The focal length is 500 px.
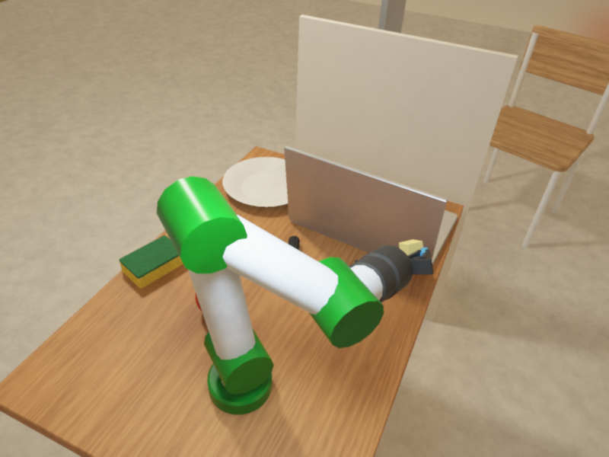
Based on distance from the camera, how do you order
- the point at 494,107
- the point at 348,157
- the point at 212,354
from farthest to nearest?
the point at 348,157, the point at 494,107, the point at 212,354

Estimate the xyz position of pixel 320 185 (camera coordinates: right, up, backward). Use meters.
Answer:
(0.033, 0.091, -1.058)

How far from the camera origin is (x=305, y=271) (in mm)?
614

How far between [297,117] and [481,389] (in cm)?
115.7

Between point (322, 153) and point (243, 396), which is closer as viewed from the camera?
point (243, 396)

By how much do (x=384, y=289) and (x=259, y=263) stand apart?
205 mm

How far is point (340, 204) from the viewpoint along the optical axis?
3.494ft

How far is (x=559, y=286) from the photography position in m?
2.183

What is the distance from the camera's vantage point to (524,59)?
7.663 ft

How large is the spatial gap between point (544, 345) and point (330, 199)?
52.48 inches

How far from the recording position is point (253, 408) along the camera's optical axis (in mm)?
810

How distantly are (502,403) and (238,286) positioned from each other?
56.08 inches

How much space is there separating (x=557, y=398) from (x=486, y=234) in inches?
34.79

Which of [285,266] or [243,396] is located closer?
[285,266]

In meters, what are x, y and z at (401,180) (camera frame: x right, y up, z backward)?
(0.326, 0.163, -1.674)

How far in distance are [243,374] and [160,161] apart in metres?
2.263

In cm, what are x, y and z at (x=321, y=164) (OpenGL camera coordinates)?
(3.5, 13.0, -101.5)

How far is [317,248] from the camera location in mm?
1130

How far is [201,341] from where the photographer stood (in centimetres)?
92.1

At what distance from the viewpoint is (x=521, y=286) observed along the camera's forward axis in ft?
7.120

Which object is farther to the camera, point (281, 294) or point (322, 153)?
point (322, 153)

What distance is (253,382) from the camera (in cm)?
78.2

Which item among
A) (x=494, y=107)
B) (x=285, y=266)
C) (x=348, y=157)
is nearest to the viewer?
(x=285, y=266)
